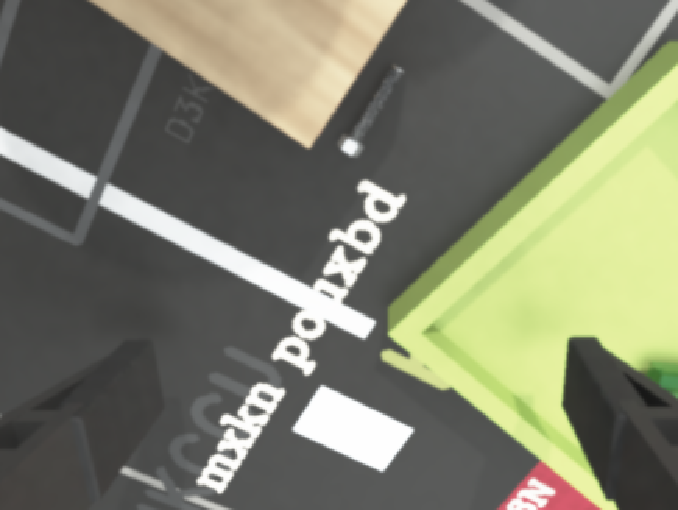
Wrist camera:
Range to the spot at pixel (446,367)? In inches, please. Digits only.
5.2
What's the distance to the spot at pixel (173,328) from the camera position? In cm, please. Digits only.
14.9
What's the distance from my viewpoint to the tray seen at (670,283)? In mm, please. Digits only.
129
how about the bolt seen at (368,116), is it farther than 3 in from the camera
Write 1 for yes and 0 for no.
1
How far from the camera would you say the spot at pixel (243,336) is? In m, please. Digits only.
0.148
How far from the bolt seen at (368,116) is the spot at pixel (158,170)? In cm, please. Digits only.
5.2
